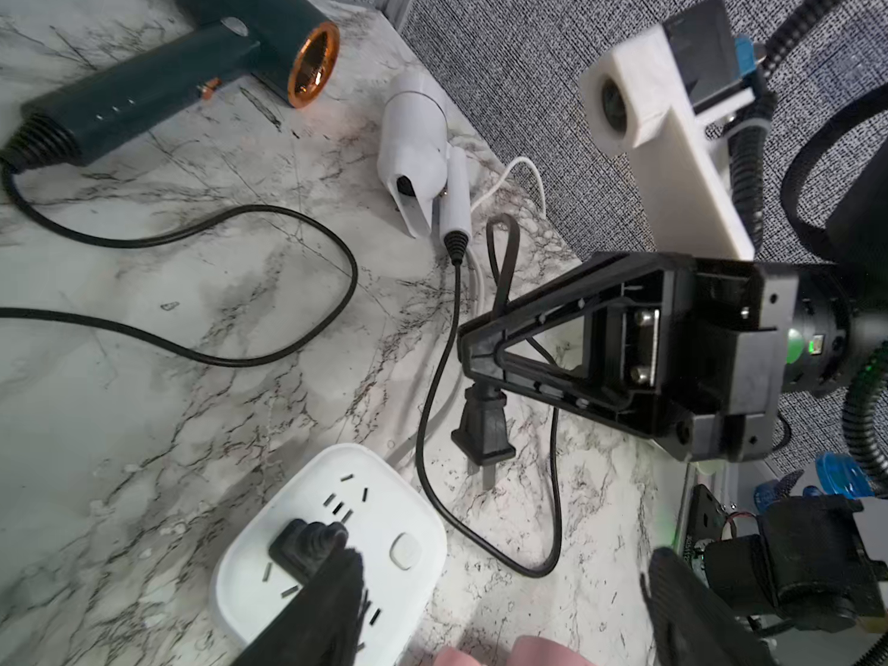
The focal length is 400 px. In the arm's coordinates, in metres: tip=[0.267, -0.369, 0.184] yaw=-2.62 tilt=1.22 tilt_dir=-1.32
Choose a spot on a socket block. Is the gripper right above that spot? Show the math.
Socket block: pixel (385, 489)
Going straight down, the gripper lands at: (302, 623)
Offset right in the picture ≈ 0.021 m
Offset up in the picture ≈ 0.059 m
Picture right, in the arm's axes = (cos(yaw), sin(yaw)) = (cos(-2.62), sin(-2.62)) = (-0.867, -0.498)
Picture up, in the arm's axes = (-sin(yaw), cos(yaw)) = (0.498, -0.867)
Move = offset right · picture right + offset up · picture up = 0.021 · (-0.867, -0.498) + 0.059 · (0.498, -0.867) = (0.011, -0.062) m
Target = tip + move = (0.267, -0.369) + (0.011, -0.062) = (0.278, -0.431) m
Distance to move = √(0.011² + (-0.062)²) = 0.063 m
Lined up (within 0.02 m)? 0.063 ≥ 0.02, so no
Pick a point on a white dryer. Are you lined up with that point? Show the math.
White dryer: pixel (412, 137)
Going straight down, the gripper lands at: (302, 623)
Offset right in the picture ≈ -0.022 m (measured in the arm's xy plane; from this camera angle, the point appears right of the landing spot)
Offset up in the picture ≈ 0.324 m
Picture right, in the arm's axes = (cos(yaw), sin(yaw)) = (cos(-2.62), sin(-2.62)) = (-0.867, -0.498)
Picture up, in the arm's axes = (-sin(yaw), cos(yaw)) = (0.498, -0.867)
Move = offset right · picture right + offset up · picture up = -0.022 · (-0.867, -0.498) + 0.324 · (0.498, -0.867) = (0.180, -0.270) m
Target = tip + move = (0.267, -0.369) + (0.180, -0.270) = (0.447, -0.639) m
Distance to move = √(0.180² + (-0.270)²) = 0.324 m
Lined up (within 0.02 m)? 0.324 ≥ 0.02, so no
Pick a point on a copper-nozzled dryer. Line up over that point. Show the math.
Copper-nozzled dryer: pixel (212, 56)
Going straight down, the gripper lands at: (302, 623)
Offset right in the picture ≈ -0.163 m
Offset up in the picture ≈ 0.306 m
Picture right, in the arm's axes = (cos(yaw), sin(yaw)) = (cos(-2.62), sin(-2.62)) = (-0.867, -0.498)
Picture up, in the arm's axes = (-sin(yaw), cos(yaw)) = (0.498, -0.867)
Move = offset right · picture right + offset up · picture up = -0.163 · (-0.867, -0.498) + 0.306 · (0.498, -0.867) = (0.294, -0.184) m
Target = tip + move = (0.267, -0.369) + (0.294, -0.184) = (0.561, -0.553) m
Distance to move = √(0.294² + (-0.184)²) = 0.347 m
Lined up before the move (within 0.02 m)? 0.347 ≥ 0.02, so no
